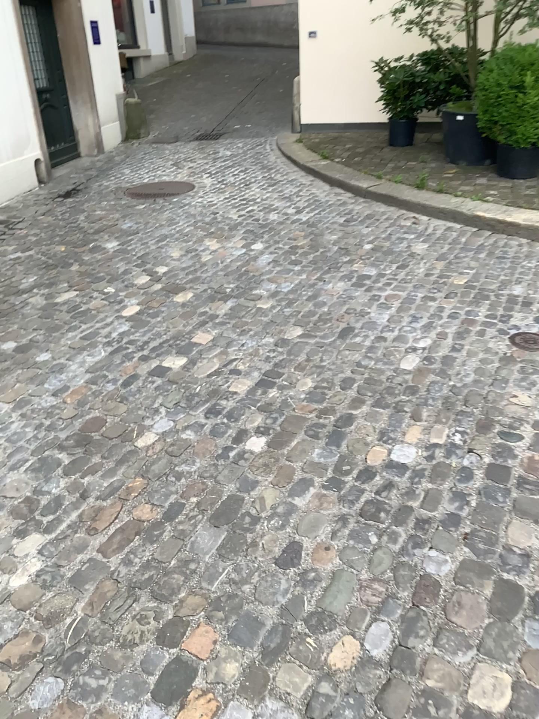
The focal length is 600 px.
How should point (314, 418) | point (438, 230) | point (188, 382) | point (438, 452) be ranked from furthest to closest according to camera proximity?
point (438, 230) > point (188, 382) > point (314, 418) > point (438, 452)

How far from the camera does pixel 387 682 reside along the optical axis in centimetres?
147

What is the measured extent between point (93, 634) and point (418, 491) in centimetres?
112

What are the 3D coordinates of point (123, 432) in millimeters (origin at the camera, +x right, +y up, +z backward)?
(-592, -331, -2451)

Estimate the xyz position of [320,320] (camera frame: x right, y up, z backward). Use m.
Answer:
(0.28, 0.17, -3.27)

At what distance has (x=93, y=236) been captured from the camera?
4875mm

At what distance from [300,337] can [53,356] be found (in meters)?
1.28

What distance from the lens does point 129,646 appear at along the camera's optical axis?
160 centimetres

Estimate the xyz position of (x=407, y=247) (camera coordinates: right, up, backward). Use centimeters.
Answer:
(97, 73, -419)

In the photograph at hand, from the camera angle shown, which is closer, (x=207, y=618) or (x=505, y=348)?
(x=207, y=618)

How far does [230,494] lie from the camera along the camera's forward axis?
2.10 meters

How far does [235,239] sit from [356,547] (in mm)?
3046

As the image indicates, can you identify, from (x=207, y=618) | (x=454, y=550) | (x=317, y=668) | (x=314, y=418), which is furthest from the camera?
(x=314, y=418)

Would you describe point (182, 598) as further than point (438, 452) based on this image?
No

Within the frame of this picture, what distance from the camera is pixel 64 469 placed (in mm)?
2268

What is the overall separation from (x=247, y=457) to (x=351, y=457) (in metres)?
0.39

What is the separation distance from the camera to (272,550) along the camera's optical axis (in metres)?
1.86

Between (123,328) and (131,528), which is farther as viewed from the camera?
(123,328)

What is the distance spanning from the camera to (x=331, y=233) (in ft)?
14.6

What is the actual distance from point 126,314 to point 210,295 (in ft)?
1.72

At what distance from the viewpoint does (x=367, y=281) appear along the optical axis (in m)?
3.73

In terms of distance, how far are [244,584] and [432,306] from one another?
2096mm

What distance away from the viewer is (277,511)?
201 centimetres
